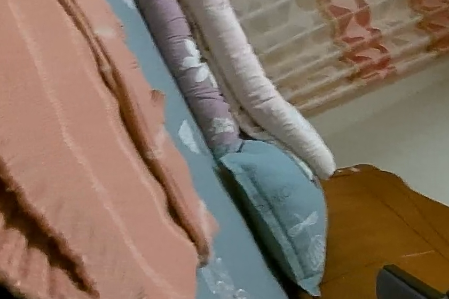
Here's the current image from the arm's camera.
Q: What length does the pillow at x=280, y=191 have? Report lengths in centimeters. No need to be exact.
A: 41 centimetres.
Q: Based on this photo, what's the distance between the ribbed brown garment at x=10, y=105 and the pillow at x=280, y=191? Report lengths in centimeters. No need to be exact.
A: 82 centimetres.
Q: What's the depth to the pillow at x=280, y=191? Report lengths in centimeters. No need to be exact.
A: 98 centimetres.
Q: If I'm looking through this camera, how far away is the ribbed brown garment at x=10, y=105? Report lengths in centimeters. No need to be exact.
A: 19 centimetres.
